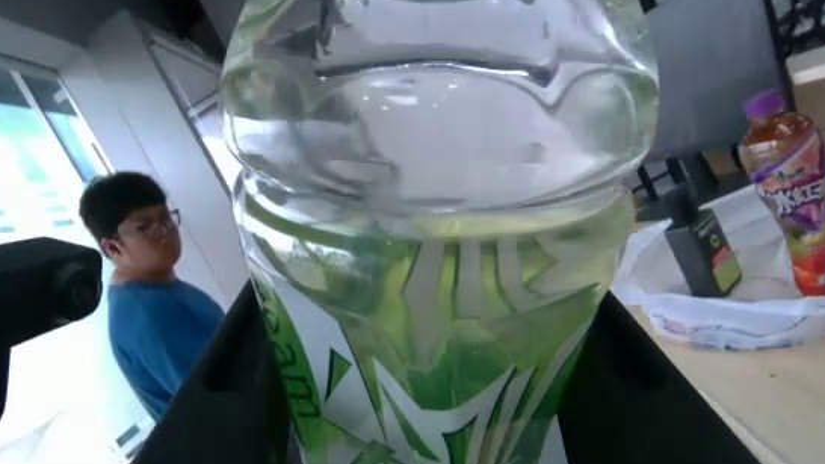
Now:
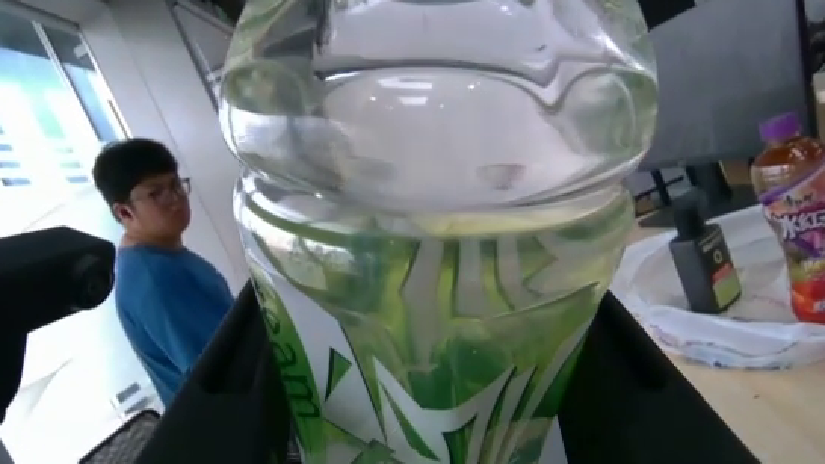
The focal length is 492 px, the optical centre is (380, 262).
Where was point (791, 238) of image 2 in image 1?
[787, 213]
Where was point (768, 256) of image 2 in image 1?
[764, 236]
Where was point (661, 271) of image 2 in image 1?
[659, 260]
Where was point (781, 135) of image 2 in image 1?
[766, 111]
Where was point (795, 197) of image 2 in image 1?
[787, 171]
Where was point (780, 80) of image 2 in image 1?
[754, 68]
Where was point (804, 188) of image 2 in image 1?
[795, 162]
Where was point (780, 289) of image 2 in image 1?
[780, 267]
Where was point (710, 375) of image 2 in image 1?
[721, 359]
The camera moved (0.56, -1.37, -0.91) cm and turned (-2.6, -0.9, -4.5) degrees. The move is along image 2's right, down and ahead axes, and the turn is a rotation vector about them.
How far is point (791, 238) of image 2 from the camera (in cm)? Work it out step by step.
Same point in image 1: (787, 213)
Lens distortion: small
Corrected for the turn = (787, 213) rotated by (2.6, 0.9, 4.5) degrees = (805, 223)
Shift in y = 223 - 238 = -15 px
Pixels from centre = 223 - 262 = -39 px
Depth = (focal length * move down - pixels from centre * move ahead) / shift = (492 * (-1.37) - (-39) * (-0.91)) / (-15) = (-674.04 - 35.49) / (-15) = -709.53 / (-15) = 47.3 cm
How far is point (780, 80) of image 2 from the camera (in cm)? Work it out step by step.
Same point in image 1: (754, 68)
Lens distortion: small
Corrected for the turn = (754, 68) rotated by (2.6, 0.9, 4.5) degrees = (789, 71)
Shift in x = 789 - 780 = 9 px, too small to triangulate
Estimated depth: about 71.3 cm
